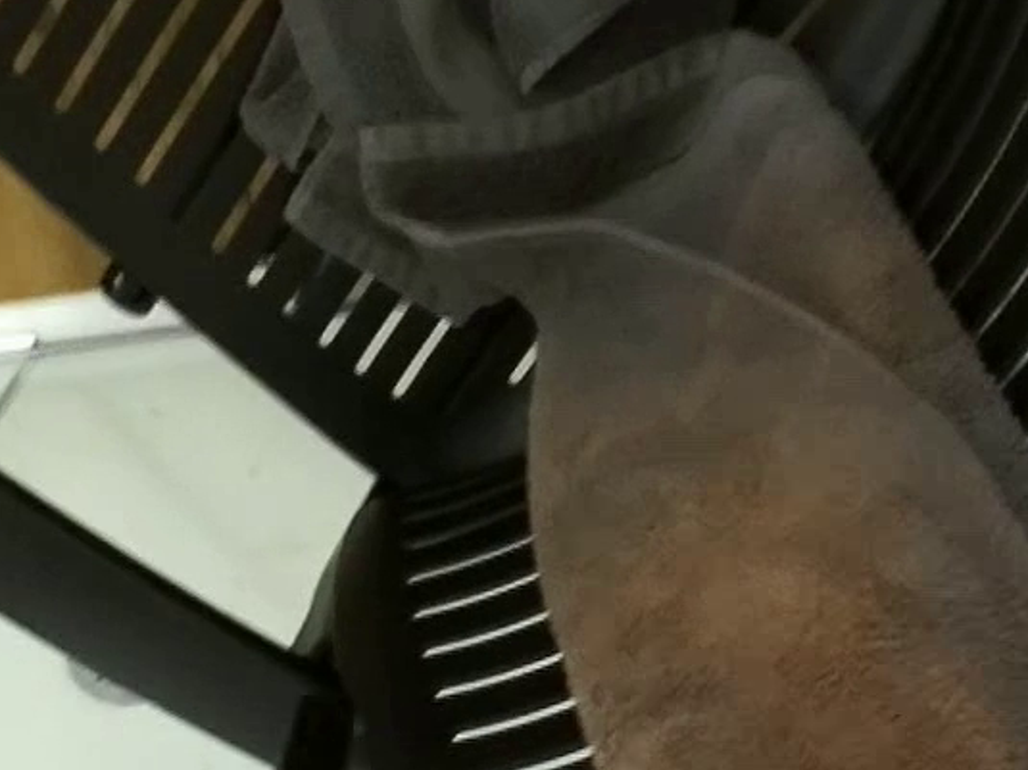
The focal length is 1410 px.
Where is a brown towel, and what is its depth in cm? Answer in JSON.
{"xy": [863, 661], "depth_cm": 47.5}
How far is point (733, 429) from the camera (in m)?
0.554
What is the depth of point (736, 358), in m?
0.578
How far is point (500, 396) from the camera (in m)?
0.841
